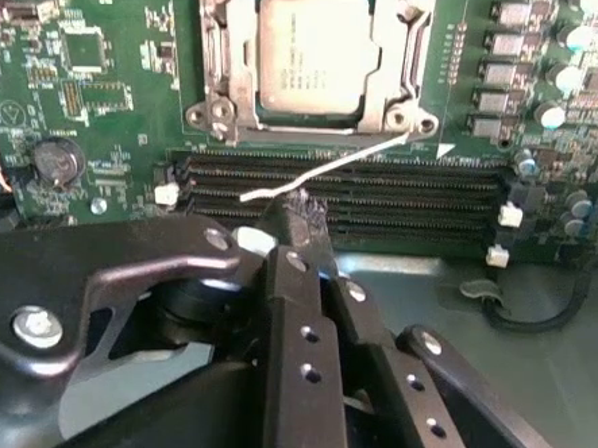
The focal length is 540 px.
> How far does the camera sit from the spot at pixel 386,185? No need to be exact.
9 inches
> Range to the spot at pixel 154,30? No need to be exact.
8 inches
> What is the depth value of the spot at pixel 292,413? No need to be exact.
3 inches
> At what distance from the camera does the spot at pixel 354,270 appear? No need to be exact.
10 inches
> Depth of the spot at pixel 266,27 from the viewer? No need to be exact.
8 inches
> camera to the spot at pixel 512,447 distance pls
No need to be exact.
4 inches
